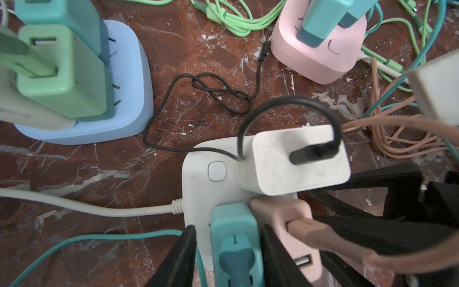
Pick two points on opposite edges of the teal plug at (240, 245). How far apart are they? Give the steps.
Real size: about 2.4 cm
Endpoints: (211, 249), (259, 243)
Size in pixels = sqrt((259 - 211)^2 + (249 - 243)^2) = 48 px
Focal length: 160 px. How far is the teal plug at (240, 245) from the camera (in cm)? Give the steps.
Distance from the camera = focal length * real size / size in pixels = 160 * 2.4 / 48 = 8.0 cm
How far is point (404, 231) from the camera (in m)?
0.078
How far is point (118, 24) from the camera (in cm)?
14.5
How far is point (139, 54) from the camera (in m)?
0.144
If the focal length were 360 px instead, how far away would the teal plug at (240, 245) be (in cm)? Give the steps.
Distance from the camera = focal length * real size / size in pixels = 360 * 2.4 / 48 = 18.0 cm
